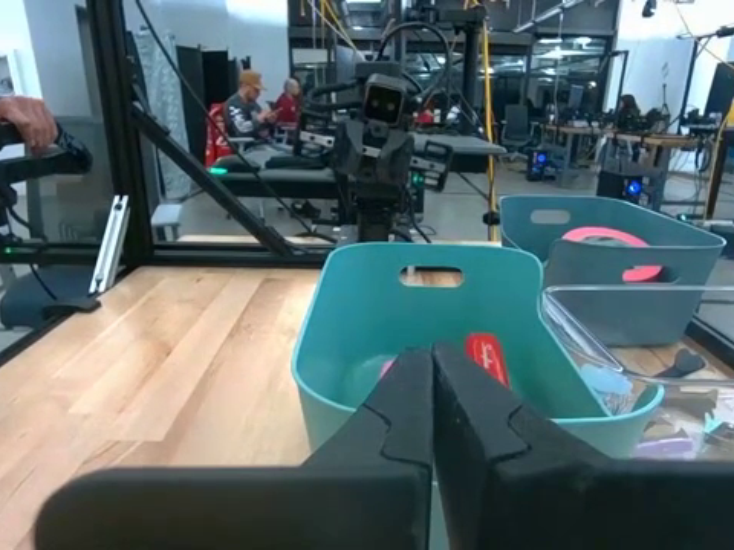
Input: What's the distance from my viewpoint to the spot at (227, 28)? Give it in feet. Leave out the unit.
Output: 17.7
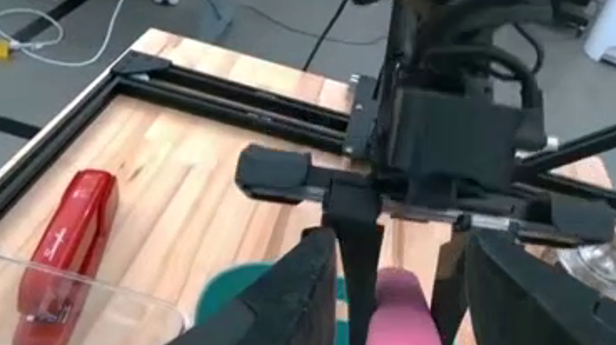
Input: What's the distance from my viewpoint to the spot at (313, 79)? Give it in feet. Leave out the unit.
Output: 2.8
